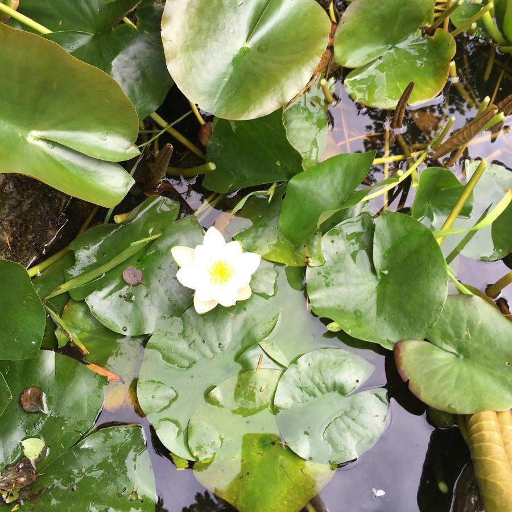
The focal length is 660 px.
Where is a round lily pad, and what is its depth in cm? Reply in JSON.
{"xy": [380, 279], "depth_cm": 78.3}
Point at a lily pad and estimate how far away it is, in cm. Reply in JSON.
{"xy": [194, 364], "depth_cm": 77.0}
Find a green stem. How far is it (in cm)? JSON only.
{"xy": [95, 271], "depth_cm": 76.8}
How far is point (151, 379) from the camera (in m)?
0.76
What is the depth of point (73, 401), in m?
0.75
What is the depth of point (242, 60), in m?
0.74
